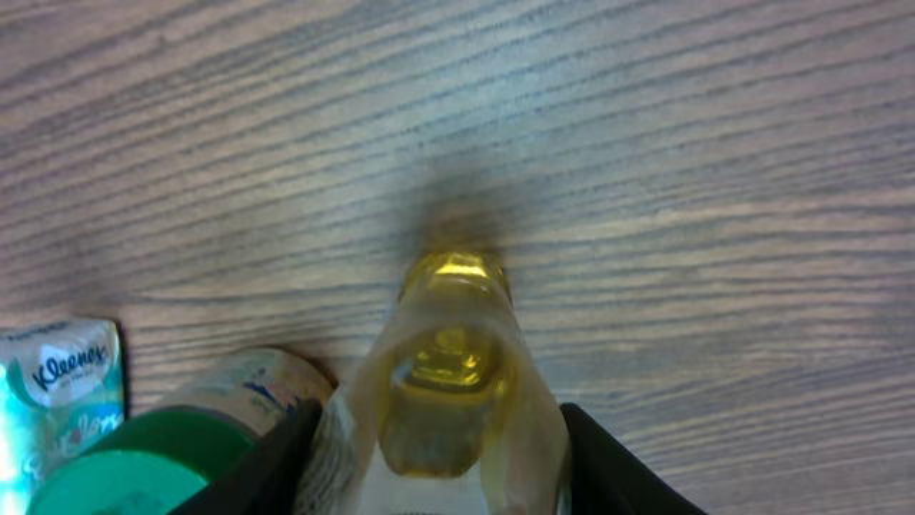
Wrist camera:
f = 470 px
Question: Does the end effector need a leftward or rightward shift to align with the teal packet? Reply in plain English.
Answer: left

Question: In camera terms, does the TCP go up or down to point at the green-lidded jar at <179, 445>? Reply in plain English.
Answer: Needs to go down.

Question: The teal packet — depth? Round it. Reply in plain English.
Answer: Its depth is about 17 centimeters.

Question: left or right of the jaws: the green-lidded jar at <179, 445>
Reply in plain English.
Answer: The green-lidded jar at <179, 445>? left.

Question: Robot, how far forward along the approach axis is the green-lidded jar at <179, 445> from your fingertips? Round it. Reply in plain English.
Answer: 2 centimeters forward.

